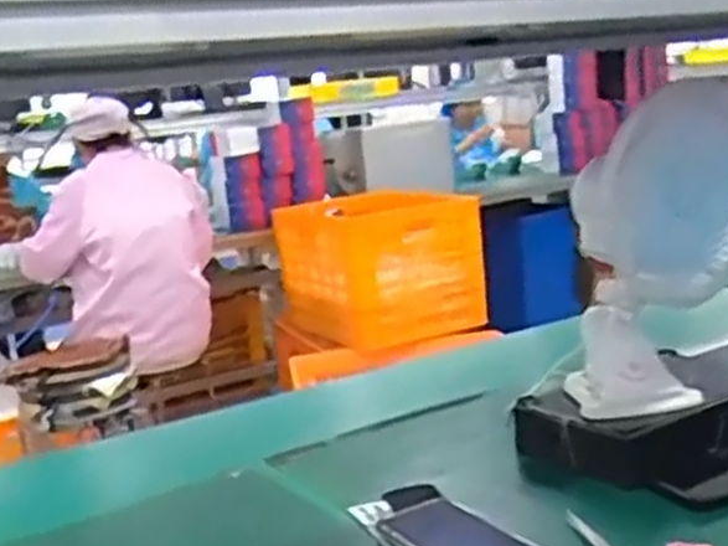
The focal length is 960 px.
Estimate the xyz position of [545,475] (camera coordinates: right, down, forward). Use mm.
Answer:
(179, 201, 957)

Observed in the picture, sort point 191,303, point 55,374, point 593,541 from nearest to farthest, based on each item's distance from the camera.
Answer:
point 593,541
point 55,374
point 191,303

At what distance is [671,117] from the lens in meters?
0.902

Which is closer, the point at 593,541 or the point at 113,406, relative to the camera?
the point at 593,541

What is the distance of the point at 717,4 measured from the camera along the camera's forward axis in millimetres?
719

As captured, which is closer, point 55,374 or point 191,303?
point 55,374

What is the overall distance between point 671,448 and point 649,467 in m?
0.035

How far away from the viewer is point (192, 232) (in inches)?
110.30

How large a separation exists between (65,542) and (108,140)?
1929 millimetres

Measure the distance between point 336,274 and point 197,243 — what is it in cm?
43.2

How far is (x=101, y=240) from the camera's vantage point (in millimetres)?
2633

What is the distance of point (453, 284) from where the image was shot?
2.902 m

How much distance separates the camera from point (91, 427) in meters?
2.323

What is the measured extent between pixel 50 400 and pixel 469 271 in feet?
4.168

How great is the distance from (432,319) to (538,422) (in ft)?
6.433

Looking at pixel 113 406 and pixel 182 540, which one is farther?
pixel 113 406

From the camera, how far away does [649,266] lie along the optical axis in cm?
96.7

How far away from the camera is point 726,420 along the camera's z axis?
3.177 feet

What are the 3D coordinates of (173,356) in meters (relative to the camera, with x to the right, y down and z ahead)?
(-0.567, 0.248, 2.837)

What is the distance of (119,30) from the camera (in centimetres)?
50.4

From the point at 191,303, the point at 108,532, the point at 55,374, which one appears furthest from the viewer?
the point at 191,303

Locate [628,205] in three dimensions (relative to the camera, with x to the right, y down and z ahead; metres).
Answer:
(0.250, -0.064, 0.913)

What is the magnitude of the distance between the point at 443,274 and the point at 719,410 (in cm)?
194.0
